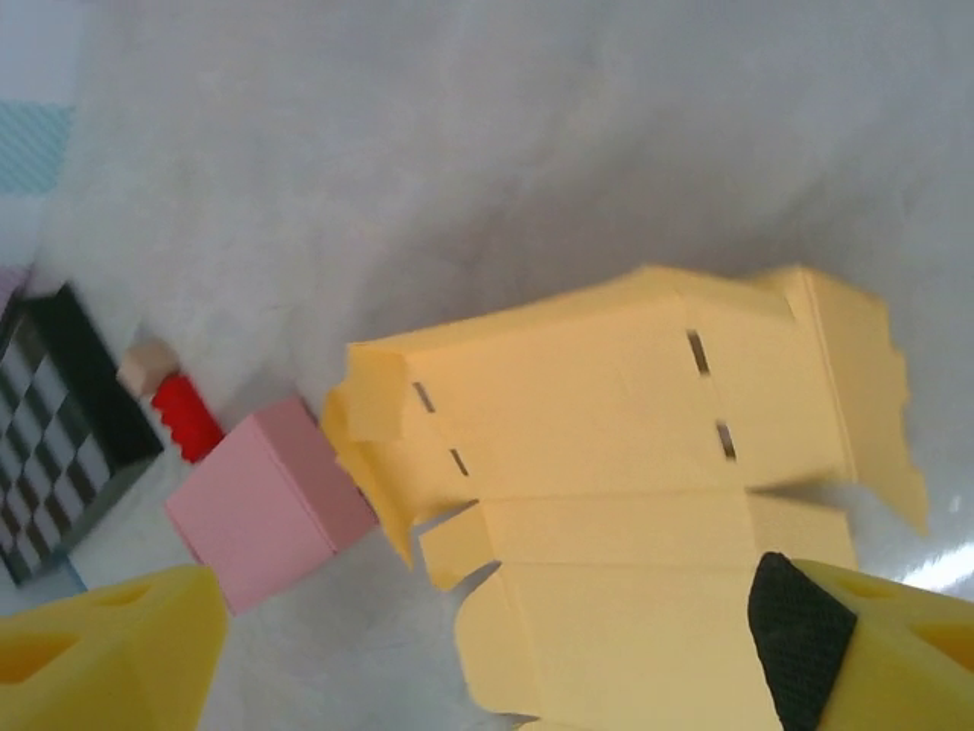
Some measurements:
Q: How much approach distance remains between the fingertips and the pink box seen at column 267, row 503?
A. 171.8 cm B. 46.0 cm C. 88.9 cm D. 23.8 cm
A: D
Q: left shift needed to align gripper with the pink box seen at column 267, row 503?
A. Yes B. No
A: A
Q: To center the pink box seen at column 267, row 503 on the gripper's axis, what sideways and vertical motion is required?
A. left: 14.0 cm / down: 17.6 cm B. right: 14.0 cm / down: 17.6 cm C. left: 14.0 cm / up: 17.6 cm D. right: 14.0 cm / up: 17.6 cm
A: A
